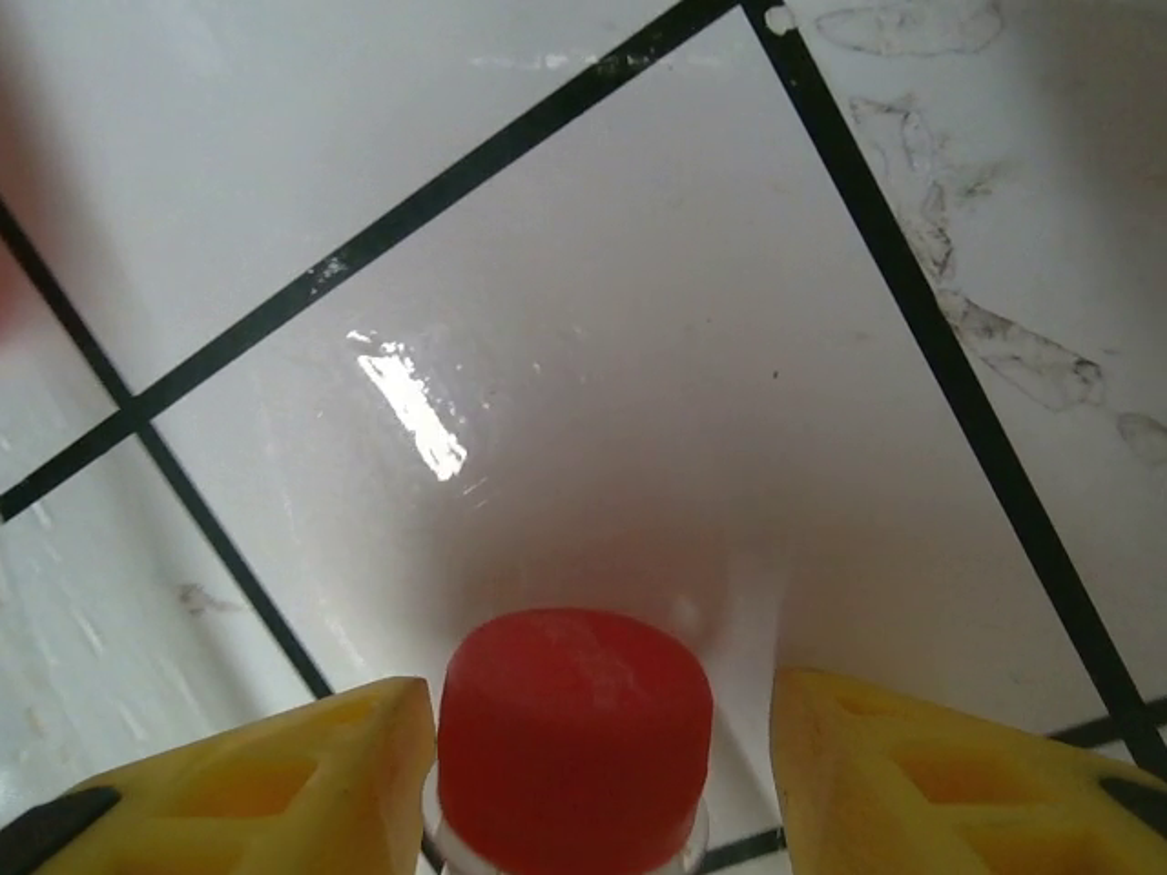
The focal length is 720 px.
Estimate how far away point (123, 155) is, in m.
0.095
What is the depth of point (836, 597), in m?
0.092
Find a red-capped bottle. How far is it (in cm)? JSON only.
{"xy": [575, 730], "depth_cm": 7.7}
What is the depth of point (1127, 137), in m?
0.073
